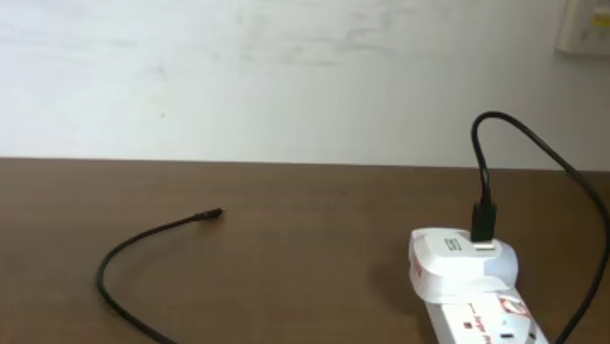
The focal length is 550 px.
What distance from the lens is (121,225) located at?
1.600 ft

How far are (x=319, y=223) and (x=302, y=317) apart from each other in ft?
0.446

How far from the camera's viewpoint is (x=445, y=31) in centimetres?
57.9

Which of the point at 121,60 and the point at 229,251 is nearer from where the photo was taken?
the point at 229,251

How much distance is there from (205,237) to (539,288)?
0.280 metres

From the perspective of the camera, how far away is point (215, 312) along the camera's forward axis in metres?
0.383

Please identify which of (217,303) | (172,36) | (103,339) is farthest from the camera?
(172,36)

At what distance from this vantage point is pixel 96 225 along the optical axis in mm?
486

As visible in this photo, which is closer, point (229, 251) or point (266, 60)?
point (229, 251)

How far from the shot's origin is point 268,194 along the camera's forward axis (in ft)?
1.825

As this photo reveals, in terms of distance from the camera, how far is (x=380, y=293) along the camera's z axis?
411 millimetres

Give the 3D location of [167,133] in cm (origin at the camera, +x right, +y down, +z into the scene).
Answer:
(-14.6, -4.0, 60.9)

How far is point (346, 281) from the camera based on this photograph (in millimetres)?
424

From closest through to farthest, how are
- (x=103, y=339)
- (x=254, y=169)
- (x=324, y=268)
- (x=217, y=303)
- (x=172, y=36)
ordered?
1. (x=103, y=339)
2. (x=217, y=303)
3. (x=324, y=268)
4. (x=172, y=36)
5. (x=254, y=169)

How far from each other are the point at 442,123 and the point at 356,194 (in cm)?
14.0

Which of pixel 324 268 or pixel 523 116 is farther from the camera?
pixel 523 116

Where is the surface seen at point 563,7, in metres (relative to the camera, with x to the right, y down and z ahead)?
(0.270, -0.171, 0.575)

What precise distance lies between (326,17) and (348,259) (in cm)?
25.4

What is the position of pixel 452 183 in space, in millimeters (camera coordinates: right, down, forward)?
(163, 13, 604)

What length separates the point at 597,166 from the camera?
2.150 feet

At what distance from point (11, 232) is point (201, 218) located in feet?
0.510

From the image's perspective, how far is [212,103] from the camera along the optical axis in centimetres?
59.8

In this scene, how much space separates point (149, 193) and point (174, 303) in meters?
0.182
